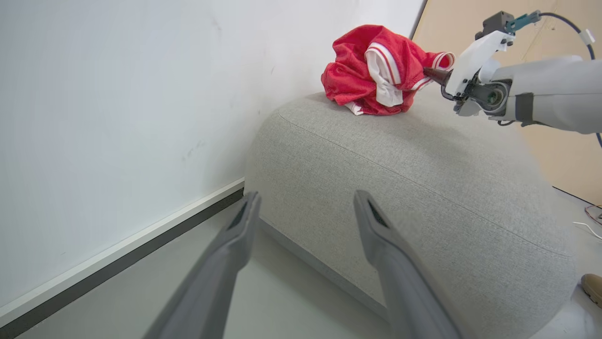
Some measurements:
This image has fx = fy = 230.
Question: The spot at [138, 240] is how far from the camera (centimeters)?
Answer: 43.9 centimeters

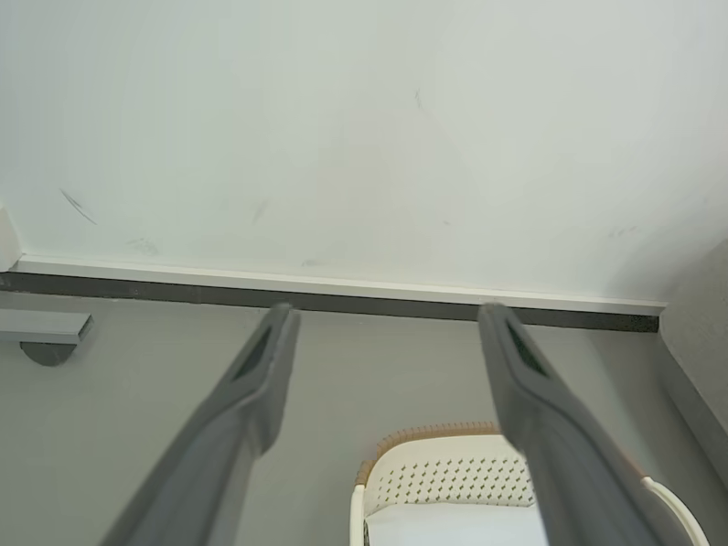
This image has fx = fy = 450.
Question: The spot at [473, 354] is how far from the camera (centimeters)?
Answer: 73.6 centimeters

